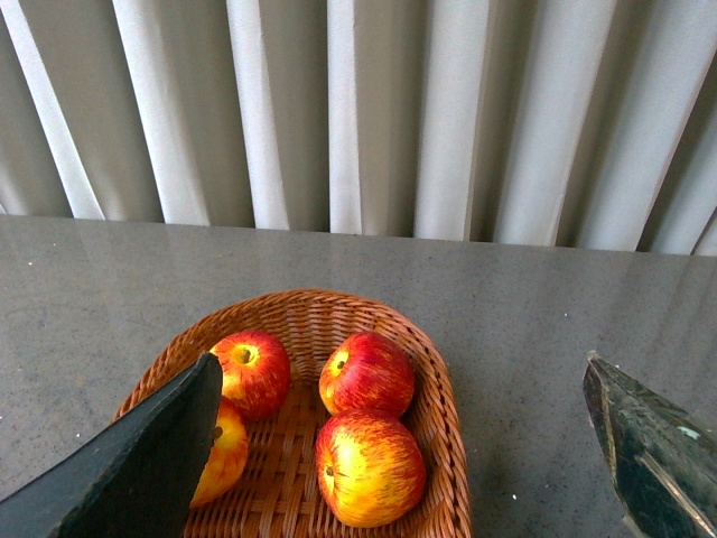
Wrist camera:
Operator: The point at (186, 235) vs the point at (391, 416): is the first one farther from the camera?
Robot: Yes.
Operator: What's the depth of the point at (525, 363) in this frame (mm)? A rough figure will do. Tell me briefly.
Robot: Looks like 459 mm.
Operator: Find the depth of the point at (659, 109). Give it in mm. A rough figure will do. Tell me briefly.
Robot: About 556 mm from the camera.
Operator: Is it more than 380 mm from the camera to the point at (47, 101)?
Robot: Yes.
